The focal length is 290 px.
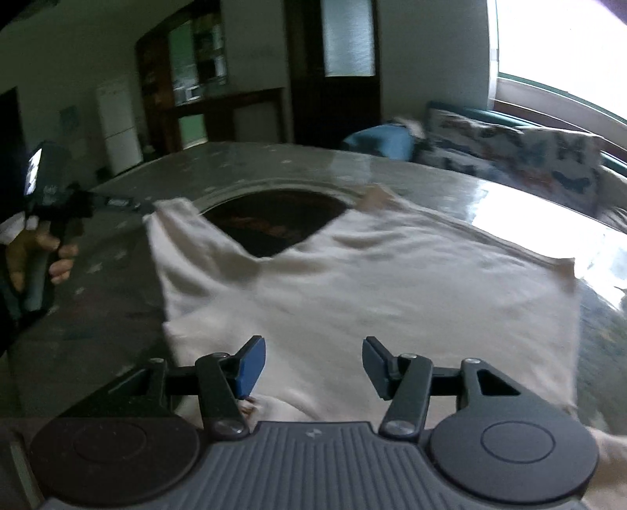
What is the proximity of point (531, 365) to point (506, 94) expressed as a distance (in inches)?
98.90

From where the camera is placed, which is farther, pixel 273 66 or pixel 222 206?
pixel 273 66

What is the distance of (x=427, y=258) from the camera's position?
272mm

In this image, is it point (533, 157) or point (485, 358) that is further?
point (533, 157)

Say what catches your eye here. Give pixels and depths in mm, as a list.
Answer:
- cream long-sleeved shirt (391, 283): 248 mm

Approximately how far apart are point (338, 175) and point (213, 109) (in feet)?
7.135

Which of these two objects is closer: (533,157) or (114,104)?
(533,157)

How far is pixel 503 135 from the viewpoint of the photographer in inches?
49.92

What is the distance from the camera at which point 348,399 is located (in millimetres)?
161

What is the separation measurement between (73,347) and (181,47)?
4832 mm

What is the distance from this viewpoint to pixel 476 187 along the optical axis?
42.9 centimetres

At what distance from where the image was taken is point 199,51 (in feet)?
8.157

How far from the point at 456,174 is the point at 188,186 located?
512 millimetres

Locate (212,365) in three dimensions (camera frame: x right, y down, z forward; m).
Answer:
(-0.034, 0.031, 0.090)

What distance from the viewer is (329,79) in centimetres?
216.0

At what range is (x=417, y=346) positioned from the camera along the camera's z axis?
0.620 feet

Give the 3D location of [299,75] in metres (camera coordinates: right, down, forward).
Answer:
(-0.131, -1.738, 2.149)

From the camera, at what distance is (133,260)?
0.309 meters
